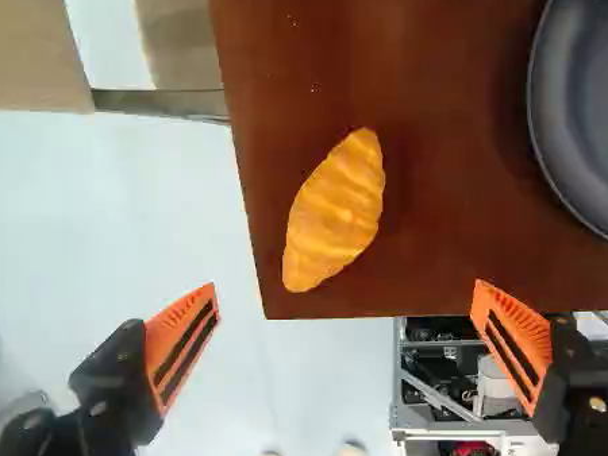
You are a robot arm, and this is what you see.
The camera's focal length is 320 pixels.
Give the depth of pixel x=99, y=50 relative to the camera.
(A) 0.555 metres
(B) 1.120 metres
(B)
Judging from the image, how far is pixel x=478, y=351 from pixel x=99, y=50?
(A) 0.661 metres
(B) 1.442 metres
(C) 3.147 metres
(B)
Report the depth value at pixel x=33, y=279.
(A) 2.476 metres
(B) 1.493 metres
(B)
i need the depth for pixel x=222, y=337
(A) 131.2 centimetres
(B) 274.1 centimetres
(A)
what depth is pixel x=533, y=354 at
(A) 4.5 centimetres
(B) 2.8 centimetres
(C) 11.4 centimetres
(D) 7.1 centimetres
(C)
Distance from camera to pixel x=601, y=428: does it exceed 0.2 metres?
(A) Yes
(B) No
(B)
